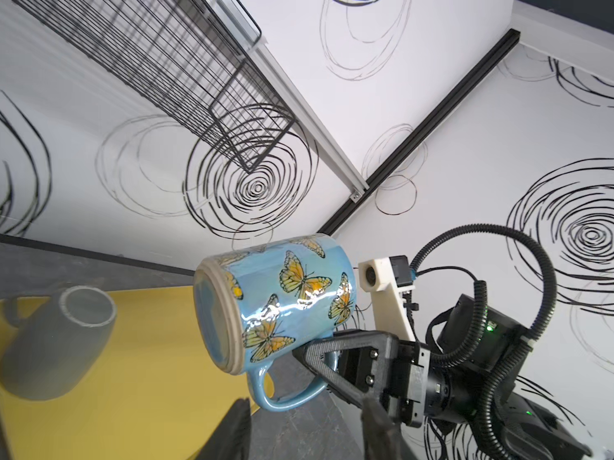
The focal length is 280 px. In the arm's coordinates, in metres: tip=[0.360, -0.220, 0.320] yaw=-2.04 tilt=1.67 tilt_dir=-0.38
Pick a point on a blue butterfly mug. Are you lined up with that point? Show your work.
Blue butterfly mug: pixel (274, 294)
Spot straight below the gripper: below the picture
Gap right in the picture ≈ -0.008 m
Gap up in the picture ≈ 0.098 m
Picture right, in the arm's axes = (cos(yaw), sin(yaw)) = (cos(-2.04), sin(-2.04)) = (-0.452, -0.892)
Picture up, in the arm's axes = (-sin(yaw), cos(yaw)) = (0.892, -0.452)
Move = gap right × picture right + gap up × picture up = -0.008 × (-0.452, -0.892) + 0.098 × (0.892, -0.452) = (0.091, -0.037) m
Target = tip + move = (0.360, -0.220) + (0.091, -0.037) = (0.451, -0.257) m
Length of the move = √(0.091² + (-0.037)²) = 0.098 m
Lined up (within 0.02 m)? 0.098 ≥ 0.02, so no
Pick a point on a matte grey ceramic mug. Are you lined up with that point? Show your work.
Matte grey ceramic mug: pixel (57, 346)
Spot straight below the gripper: below the picture
Gap right in the picture ≈ -0.114 m
Gap up in the picture ≈ 0.162 m
Picture right, in the arm's axes = (cos(yaw), sin(yaw)) = (cos(-2.04), sin(-2.04)) = (-0.452, -0.892)
Picture up, in the arm's axes = (-sin(yaw), cos(yaw)) = (0.892, -0.452)
Move = gap right × picture right + gap up × picture up = -0.114 × (-0.452, -0.892) + 0.162 × (0.892, -0.452) = (0.196, 0.028) m
Target = tip + move = (0.360, -0.220) + (0.196, 0.028) = (0.556, -0.192) m
Length of the move = √(0.196² + 0.028²) = 0.198 m
Lined up (within 0.02 m)? 0.198 ≥ 0.02, so no
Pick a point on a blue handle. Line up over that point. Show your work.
Blue handle: pixel (307, 394)
Spot straight below the gripper: below the picture
Gap right in the picture ≈ 0.073 m
Gap up in the picture ≈ 0.110 m
Picture right, in the arm's axes = (cos(yaw), sin(yaw)) = (cos(-2.04), sin(-2.04)) = (-0.452, -0.892)
Picture up, in the arm's axes = (-sin(yaw), cos(yaw)) = (0.892, -0.452)
Move = gap right × picture right + gap up × picture up = 0.073 × (-0.452, -0.892) + 0.110 × (0.892, -0.452) = (0.065, -0.115) m
Target = tip + move = (0.360, -0.220) + (0.065, -0.115) = (0.425, -0.335) m
Length of the move = √(0.065² + (-0.115)²) = 0.132 m
Already lined up (within 0.02 m)? 0.132 ≥ 0.02, so no
